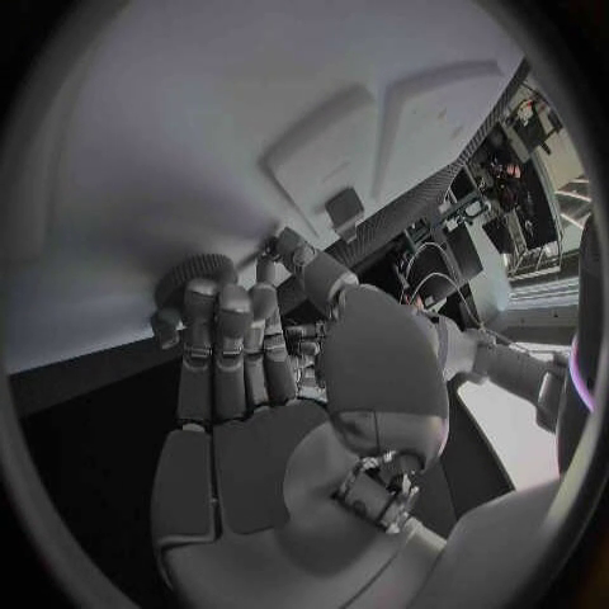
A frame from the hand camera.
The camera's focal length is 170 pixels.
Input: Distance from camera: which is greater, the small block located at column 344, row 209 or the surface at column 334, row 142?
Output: the small block located at column 344, row 209
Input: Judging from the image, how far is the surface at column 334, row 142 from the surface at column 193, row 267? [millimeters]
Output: 89 mm
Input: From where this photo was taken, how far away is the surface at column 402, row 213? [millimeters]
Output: 289 mm
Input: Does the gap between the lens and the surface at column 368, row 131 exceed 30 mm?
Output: yes
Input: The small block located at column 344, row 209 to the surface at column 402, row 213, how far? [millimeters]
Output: 279 mm
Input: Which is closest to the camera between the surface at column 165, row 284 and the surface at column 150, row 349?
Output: the surface at column 165, row 284
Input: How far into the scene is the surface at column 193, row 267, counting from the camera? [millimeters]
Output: 84 mm
